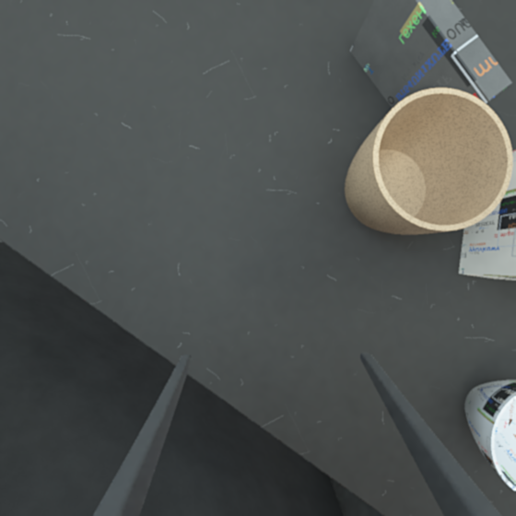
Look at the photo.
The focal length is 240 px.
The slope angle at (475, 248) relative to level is 90 degrees.
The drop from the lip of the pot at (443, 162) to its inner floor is 7.2 centimetres.
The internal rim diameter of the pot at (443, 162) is 9.7 centimetres.
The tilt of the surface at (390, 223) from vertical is 3 degrees.
